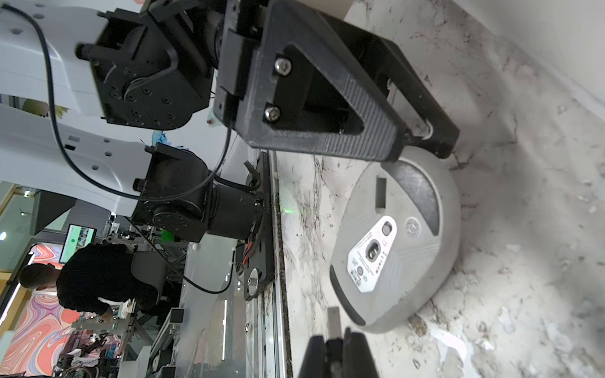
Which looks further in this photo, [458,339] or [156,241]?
[156,241]

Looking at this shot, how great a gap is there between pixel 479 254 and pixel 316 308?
0.158 metres

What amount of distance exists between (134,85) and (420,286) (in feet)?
0.691

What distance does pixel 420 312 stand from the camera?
0.166 m

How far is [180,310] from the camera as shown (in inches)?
29.92

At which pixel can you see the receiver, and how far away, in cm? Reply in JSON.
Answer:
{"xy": [333, 321], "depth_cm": 10.0}

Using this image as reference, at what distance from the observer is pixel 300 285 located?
0.297 metres

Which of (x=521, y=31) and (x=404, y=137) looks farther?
(x=521, y=31)

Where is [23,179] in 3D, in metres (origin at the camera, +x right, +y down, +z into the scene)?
(-0.249, -0.008, 0.292)

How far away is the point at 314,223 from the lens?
0.984ft

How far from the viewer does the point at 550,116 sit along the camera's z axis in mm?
126

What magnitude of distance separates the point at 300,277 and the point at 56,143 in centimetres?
25.3

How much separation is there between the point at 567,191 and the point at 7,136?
15.55 inches

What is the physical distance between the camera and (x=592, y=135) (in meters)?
0.111

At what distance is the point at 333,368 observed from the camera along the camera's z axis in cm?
8.5

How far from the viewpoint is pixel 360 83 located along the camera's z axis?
10.8 centimetres

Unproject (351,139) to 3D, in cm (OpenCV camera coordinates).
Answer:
(2.0, -1.8, 11.3)

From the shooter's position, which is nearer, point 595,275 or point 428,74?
point 595,275
